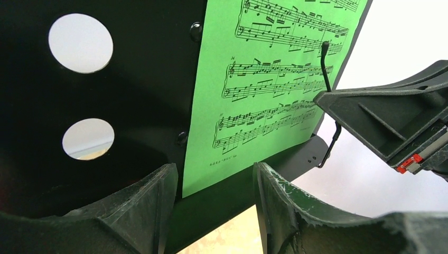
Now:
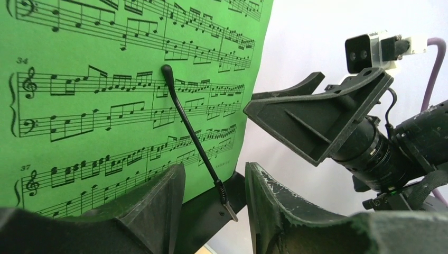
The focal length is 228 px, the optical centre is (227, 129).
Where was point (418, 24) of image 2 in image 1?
out of view
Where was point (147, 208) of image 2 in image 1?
on the gripper
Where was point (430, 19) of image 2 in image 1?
out of view
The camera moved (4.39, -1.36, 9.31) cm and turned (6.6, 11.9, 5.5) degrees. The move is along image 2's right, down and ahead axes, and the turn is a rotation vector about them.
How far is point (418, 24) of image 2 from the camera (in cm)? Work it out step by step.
Match in image 1: out of view, so can't triangulate
Depth by eye ≈ 40.2 cm
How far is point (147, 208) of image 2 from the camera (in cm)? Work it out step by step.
Match in image 1: it moves with the camera, so can't triangulate
Depth by eye ≈ 8.3 cm
